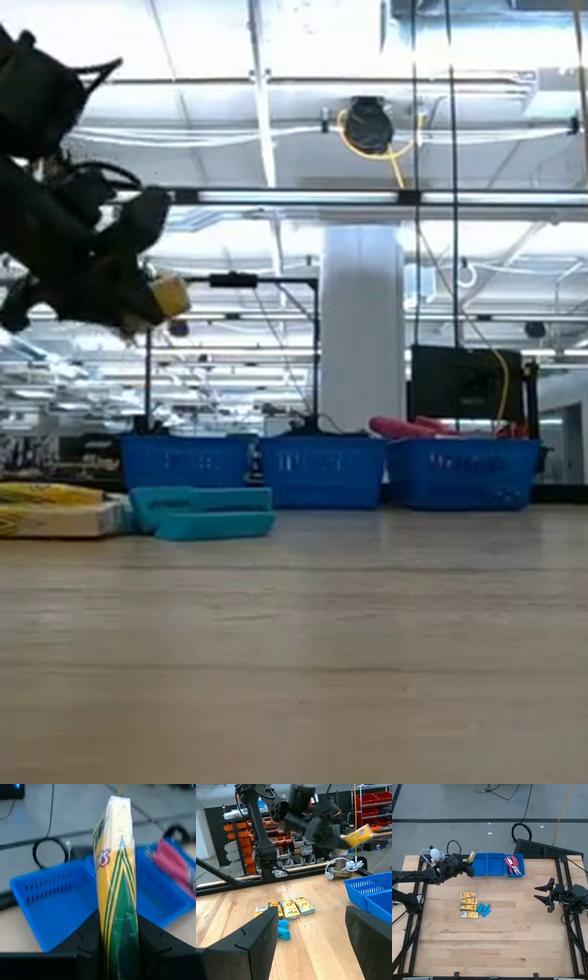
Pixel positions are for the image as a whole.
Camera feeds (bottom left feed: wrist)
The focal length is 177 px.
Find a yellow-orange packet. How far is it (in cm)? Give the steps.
Location: (117, 865)
Endpoints: (97, 889), (135, 887)
Size in pixels = sqrt((135 - 97)**2 + (889 - 887)**2) = 38 px
Physical size ~ 1.8 cm
Depth = focal length * physical size / size in pixels = 177 * 1.8 / 38 = 8.4 cm
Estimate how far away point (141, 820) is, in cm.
229.2
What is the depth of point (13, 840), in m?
1.583
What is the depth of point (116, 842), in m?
0.084
